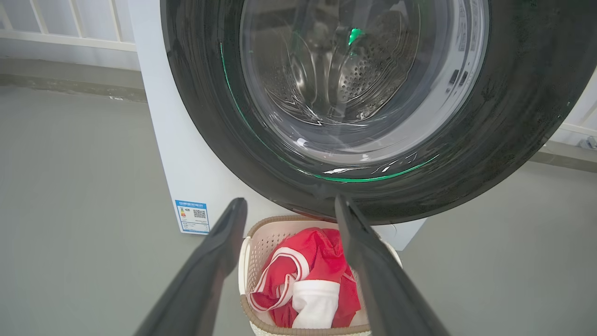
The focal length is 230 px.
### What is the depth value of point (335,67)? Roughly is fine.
33 cm

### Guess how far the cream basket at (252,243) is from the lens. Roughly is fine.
42 cm

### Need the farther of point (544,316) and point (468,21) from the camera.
point (544,316)

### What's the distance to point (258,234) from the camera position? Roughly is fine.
44 cm

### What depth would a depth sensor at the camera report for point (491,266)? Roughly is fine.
57 cm

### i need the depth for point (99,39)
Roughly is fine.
87 cm

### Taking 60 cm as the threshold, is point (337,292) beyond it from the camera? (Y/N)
N

